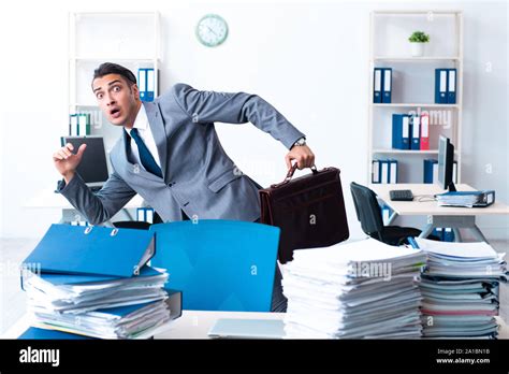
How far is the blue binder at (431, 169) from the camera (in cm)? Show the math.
Endpoints: (430, 159), (430, 183)
Real size ≈ 21.9 cm
Size in pixels = 183 - 159 = 24 px
Focal length ≈ 810 px
Distance = focal length · real size / size in pixels = 810 · 21.9 / 24 = 739.1 cm
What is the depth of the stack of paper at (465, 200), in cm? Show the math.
Endpoints: (435, 199), (495, 198)
Real size ≈ 35.2 cm
Size in pixels = √((495 - 435)² + (199 - 198)²) = 60 px
Distance = focal length · real size / size in pixels = 810 · 35.2 / 60 = 475.2 cm
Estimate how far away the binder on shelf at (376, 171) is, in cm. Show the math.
Endpoints: (376, 159), (376, 183)
Real size ≈ 21.0 cm
Size in pixels = 183 - 159 = 24 px
Distance = focal length · real size / size in pixels = 810 · 21.0 / 24 = 708.8 cm
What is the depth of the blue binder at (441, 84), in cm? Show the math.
Endpoints: (441, 68), (440, 103)
Real size ≈ 30.5 cm
Size in pixels = √((441 - 440)² + (103 - 68)²) = 35 px
Distance = focal length · real size / size in pixels = 810 · 30.5 / 35 = 705.9 cm
